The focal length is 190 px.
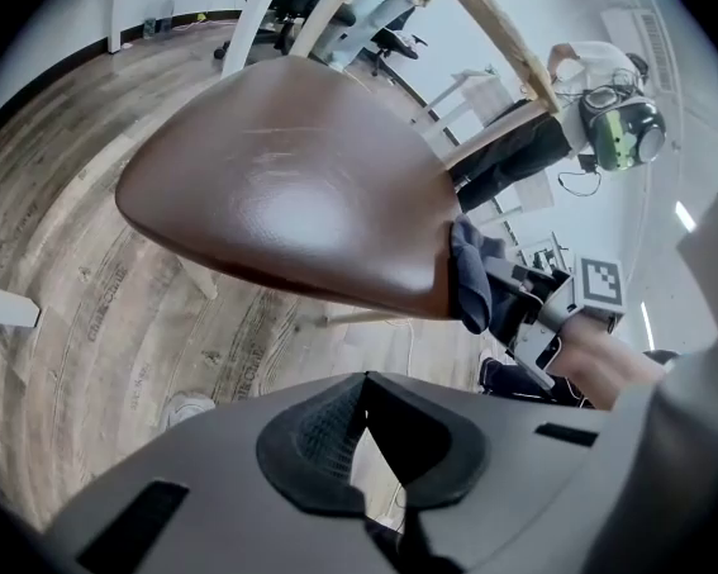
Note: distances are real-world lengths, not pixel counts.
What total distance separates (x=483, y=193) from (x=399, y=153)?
1.048 meters

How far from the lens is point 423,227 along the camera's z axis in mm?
207

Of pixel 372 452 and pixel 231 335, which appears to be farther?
pixel 372 452

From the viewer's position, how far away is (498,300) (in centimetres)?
22.7

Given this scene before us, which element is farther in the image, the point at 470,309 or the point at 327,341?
the point at 327,341

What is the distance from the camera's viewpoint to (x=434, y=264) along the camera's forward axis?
20.2 cm

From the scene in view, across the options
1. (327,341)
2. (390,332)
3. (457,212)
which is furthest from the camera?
(390,332)

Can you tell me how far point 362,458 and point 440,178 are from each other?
2.788 ft

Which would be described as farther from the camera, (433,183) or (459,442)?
(433,183)

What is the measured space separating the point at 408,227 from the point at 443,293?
8.2 centimetres

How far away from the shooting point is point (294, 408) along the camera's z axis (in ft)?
0.226

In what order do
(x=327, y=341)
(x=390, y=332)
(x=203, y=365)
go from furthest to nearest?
1. (x=390, y=332)
2. (x=327, y=341)
3. (x=203, y=365)

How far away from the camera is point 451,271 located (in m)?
0.223

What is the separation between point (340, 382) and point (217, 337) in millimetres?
433

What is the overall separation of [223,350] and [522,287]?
0.566m

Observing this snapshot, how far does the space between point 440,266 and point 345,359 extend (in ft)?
1.498

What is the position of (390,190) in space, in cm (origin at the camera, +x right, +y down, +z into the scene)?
(3.3, -10.2, 18.7)

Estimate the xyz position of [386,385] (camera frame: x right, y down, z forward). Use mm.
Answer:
(14, 50, 90)

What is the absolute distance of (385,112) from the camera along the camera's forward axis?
24.2cm

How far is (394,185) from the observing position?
0.193m

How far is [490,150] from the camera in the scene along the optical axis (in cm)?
73.4

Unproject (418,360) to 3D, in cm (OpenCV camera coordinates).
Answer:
(25.2, 31.4, 76.3)

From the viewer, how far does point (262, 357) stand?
0.433m
